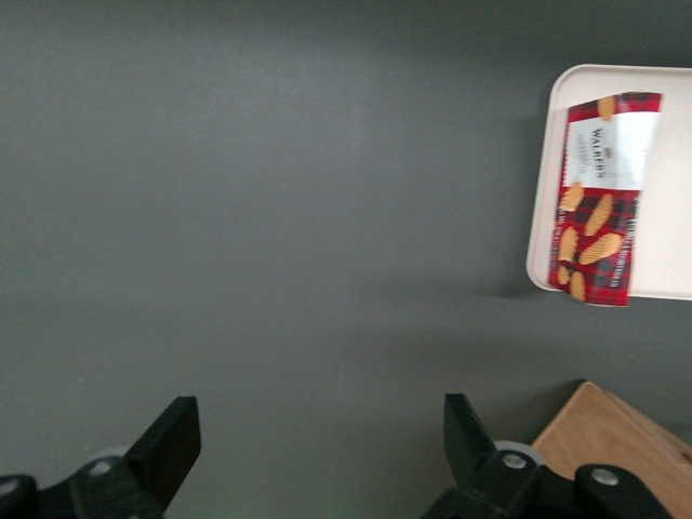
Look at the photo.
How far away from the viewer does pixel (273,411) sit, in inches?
Roughly 23 in

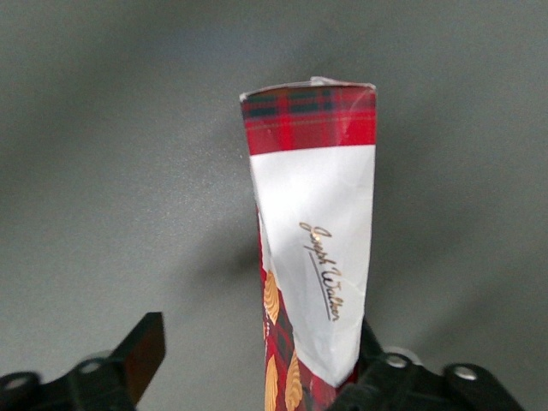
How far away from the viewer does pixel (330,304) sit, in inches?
Roughly 4 in

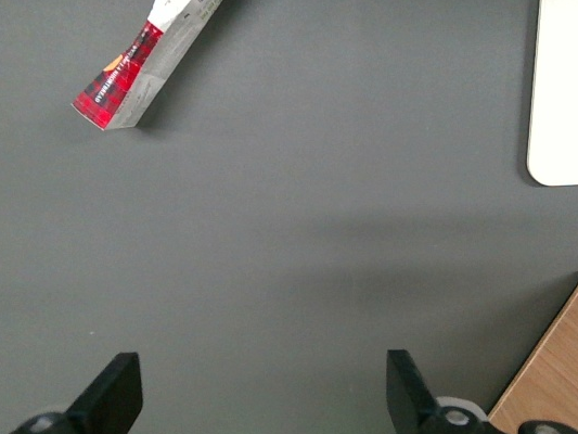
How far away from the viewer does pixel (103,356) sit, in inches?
Roughly 24 in

